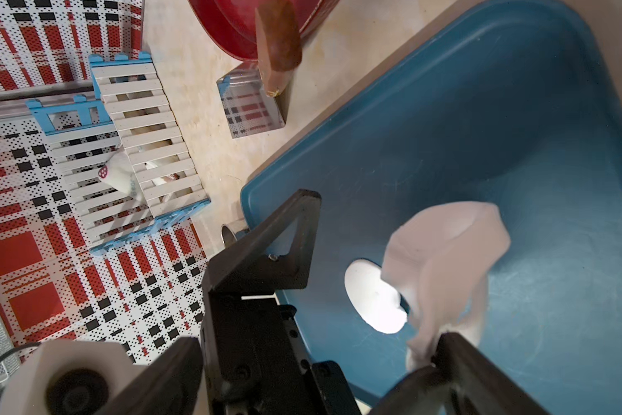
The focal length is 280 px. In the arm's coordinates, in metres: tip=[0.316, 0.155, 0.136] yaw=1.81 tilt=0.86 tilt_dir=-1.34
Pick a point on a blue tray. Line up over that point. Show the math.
Blue tray: pixel (493, 119)
Where the gripper would land: (472, 227)
Offset right in the image ≈ -0.003 m
Offset up in the image ≈ 0.058 m
Image right, in the arm's axes = (cos(yaw), sin(yaw)) = (cos(1.81), sin(1.81)) = (-0.237, 0.972)
Image up, in the arm's axes = (-sin(yaw), cos(yaw)) = (-0.972, -0.237)
Move = offset right · image right + offset up · image up = -0.003 · (-0.237, 0.972) + 0.058 · (-0.972, -0.237) = (-0.056, -0.017) m
Target = tip + move = (0.316, 0.155) + (-0.056, -0.017) = (0.260, 0.138) m
Distance to move = √((-0.056)² + (-0.017)²) = 0.059 m
Lined up before the move (within 0.02 m)? 0.059 ≥ 0.02, so no
